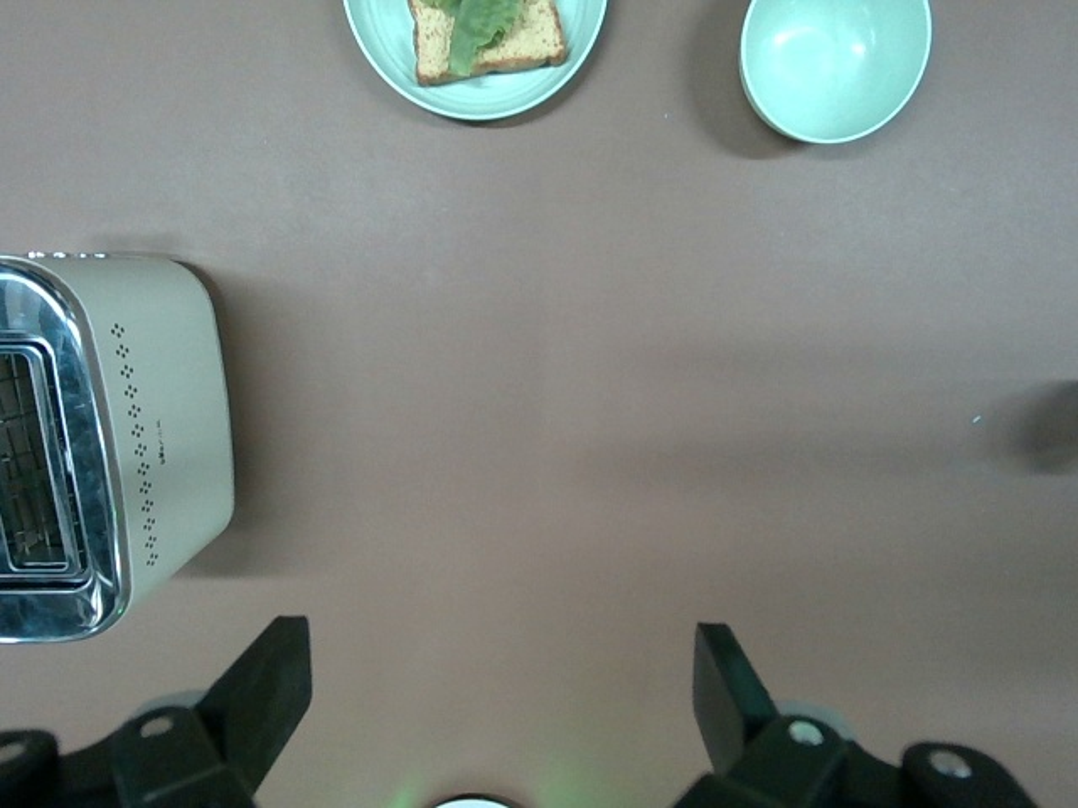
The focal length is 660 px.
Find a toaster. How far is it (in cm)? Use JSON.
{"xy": [113, 396], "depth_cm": 40.6}
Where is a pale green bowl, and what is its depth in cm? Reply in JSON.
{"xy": [832, 68], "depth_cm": 50.3}
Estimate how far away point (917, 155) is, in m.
0.530
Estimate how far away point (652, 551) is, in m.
0.607
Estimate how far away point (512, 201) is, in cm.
53.7
